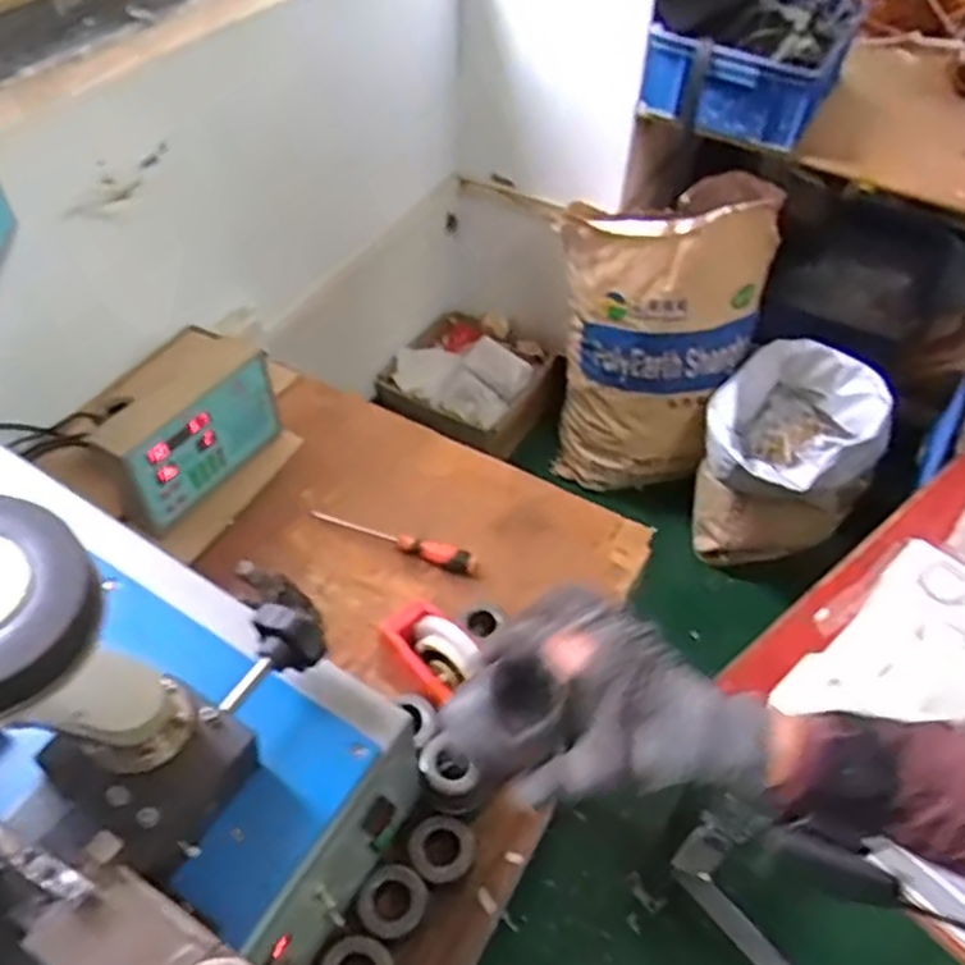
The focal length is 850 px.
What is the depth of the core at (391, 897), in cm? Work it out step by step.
Endpoints: (417, 874), (367, 932)
Real size ≈ 6.9 cm
Size in pixels = sqrt((417 - 367)^2 + (932 - 874)^2) = 77 px
Depth = focal length * real size / size in pixels = 850 * 6.9 / 77 = 76.2 cm
